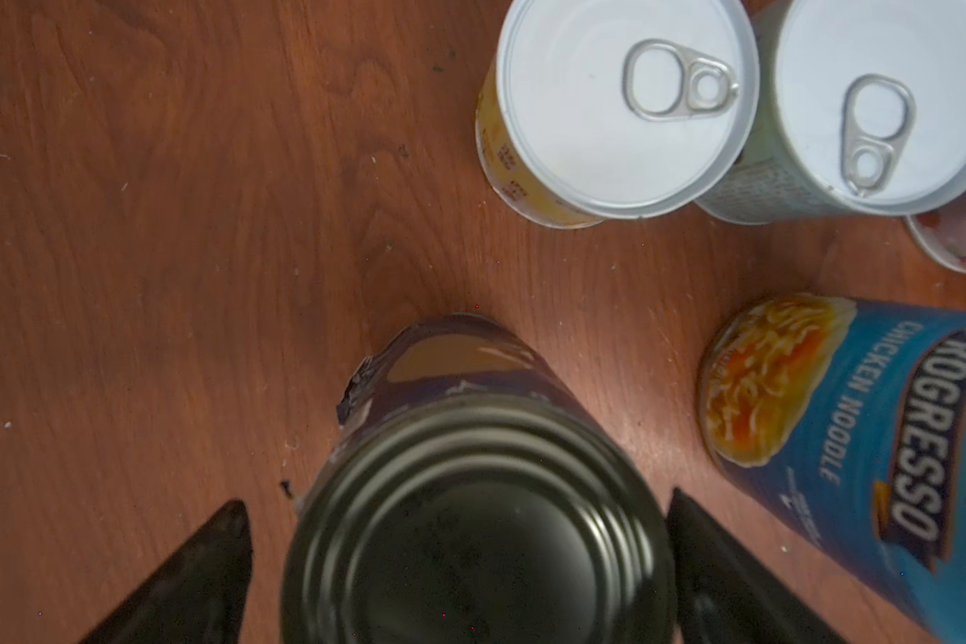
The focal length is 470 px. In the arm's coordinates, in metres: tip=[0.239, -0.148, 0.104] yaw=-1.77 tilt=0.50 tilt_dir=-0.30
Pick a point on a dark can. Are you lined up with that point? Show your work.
Dark can: pixel (479, 548)
Spot straight below the gripper: (453, 525)
Gap right in the image: about 0.003 m
Gap up in the image: about 0.004 m
Image right, in the arm's axes = (cos(yaw), sin(yaw)) = (cos(-1.77), sin(-1.77)) = (-0.198, -0.980)
Image up, in the arm's axes = (-sin(yaw), cos(yaw)) = (0.980, -0.198)
Move = gap right * image right + gap up * image up = 0.003 * (-0.198, -0.980) + 0.004 * (0.980, -0.198) = (0.003, -0.004) m
Goal = tip + move = (0.239, -0.148) + (0.003, -0.004) = (0.242, -0.152) m
Length of the move = sqrt(0.003^2 + (-0.004)^2) = 0.005 m
Lined up (within 0.02 m)? 0.005 < 0.02, so yes
